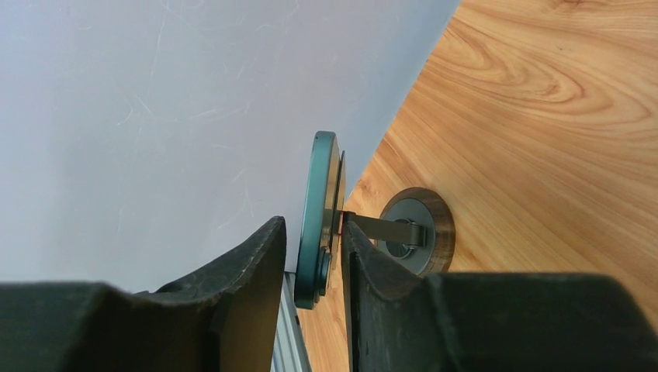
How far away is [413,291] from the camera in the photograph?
0.03 metres

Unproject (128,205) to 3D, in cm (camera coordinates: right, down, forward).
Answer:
(-23.6, 2.6, 39.5)

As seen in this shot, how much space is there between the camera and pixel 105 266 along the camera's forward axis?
0.43 m

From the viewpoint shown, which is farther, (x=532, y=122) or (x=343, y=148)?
(x=343, y=148)

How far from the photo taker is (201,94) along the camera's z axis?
0.35m

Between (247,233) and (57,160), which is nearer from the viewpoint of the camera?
(57,160)

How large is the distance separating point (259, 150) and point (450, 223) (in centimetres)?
23.7

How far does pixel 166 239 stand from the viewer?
43.7cm

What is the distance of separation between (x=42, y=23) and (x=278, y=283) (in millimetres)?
321

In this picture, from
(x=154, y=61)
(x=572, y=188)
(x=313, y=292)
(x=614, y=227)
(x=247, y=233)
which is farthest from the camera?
(x=247, y=233)

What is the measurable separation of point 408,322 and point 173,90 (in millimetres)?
360

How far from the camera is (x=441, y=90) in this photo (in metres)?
0.30

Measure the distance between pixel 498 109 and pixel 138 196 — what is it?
0.39m

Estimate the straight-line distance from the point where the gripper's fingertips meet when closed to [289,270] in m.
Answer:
0.40

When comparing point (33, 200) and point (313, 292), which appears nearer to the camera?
point (313, 292)

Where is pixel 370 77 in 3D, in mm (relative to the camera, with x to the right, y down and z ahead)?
(52, -124, 384)

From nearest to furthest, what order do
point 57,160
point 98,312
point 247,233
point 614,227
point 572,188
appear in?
1. point 98,312
2. point 614,227
3. point 572,188
4. point 57,160
5. point 247,233

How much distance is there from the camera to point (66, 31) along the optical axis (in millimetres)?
285

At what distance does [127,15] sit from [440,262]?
1.108 feet

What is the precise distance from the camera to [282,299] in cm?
49.7

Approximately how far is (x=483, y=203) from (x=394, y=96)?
0.21 meters

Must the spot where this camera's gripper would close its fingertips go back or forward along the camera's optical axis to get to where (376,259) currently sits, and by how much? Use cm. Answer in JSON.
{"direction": "back", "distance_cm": 5.4}

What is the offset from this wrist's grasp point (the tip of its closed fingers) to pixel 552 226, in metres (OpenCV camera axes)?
(0.141, 0.008, 0.048)

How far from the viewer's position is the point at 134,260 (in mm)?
443

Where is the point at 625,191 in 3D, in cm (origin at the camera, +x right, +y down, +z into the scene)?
(15.5, 0.4, 17.0)

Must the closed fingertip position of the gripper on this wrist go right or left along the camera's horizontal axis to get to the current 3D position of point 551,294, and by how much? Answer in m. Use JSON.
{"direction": "right", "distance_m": 0.028}

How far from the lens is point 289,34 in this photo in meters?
0.34
